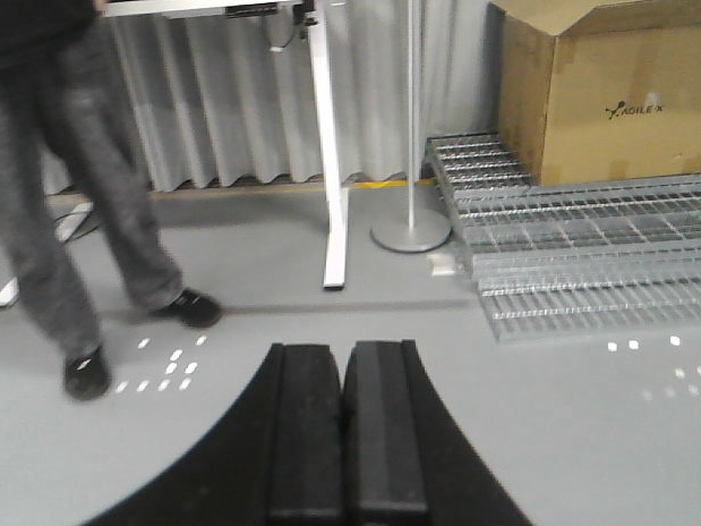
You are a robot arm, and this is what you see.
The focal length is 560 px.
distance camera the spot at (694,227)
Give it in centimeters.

roughly 157 cm

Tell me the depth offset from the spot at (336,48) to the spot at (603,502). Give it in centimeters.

roughly -94 cm

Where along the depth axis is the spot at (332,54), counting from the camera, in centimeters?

roughly 201 cm

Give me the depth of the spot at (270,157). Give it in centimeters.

roughly 221 cm

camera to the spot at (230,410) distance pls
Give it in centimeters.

roughly 10 cm

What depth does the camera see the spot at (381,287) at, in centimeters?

roughly 166 cm

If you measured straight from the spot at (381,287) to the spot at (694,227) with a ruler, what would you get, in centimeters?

roughly 89 cm

